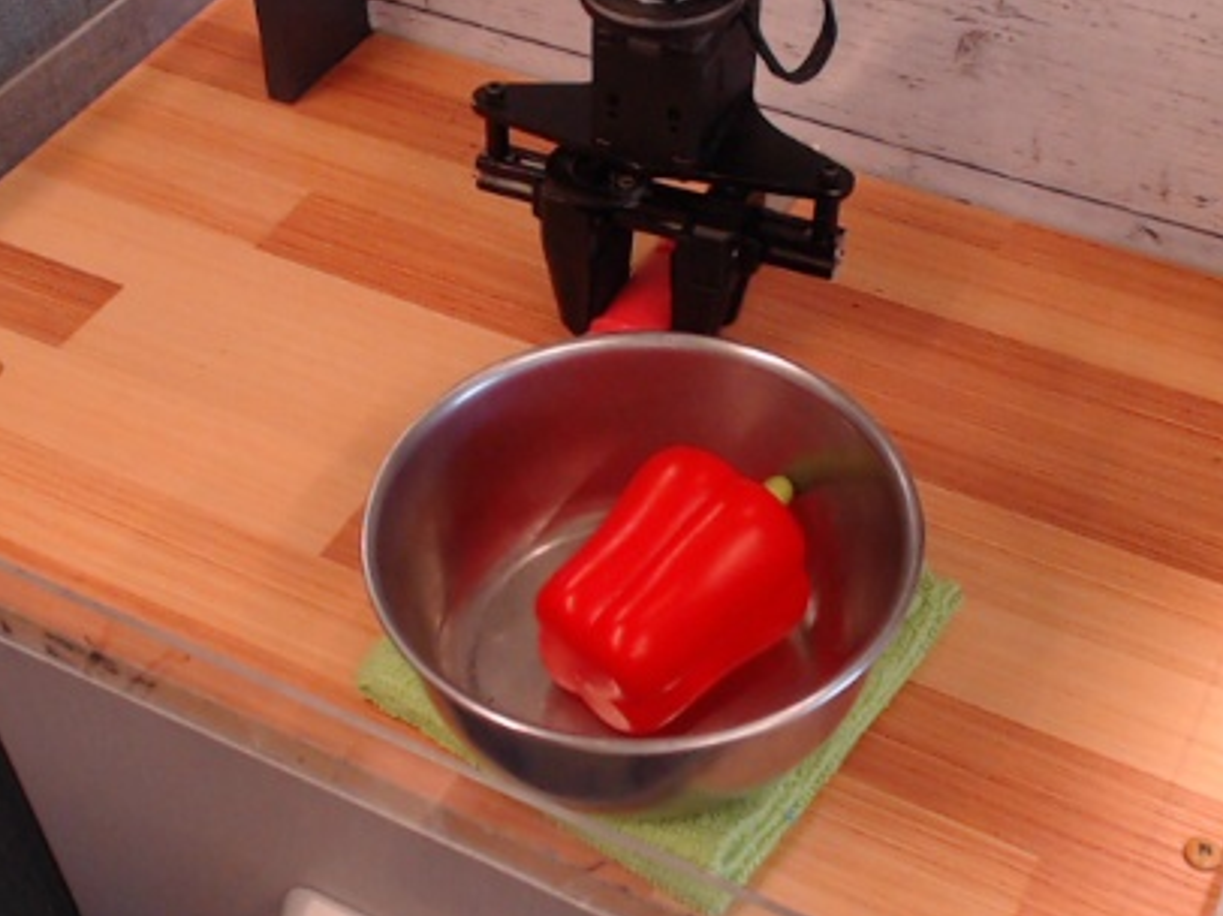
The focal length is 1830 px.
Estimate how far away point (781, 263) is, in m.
0.47
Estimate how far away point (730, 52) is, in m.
0.46
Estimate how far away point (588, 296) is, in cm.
49.8
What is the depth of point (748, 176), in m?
0.46
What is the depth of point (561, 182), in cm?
47.6
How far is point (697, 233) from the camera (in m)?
0.47
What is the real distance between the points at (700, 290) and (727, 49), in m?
0.06
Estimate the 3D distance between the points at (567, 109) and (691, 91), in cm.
4.6
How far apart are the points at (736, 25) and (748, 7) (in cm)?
0.9
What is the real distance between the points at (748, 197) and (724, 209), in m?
0.007
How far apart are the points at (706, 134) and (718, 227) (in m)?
0.02
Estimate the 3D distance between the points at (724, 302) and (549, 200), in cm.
5.3
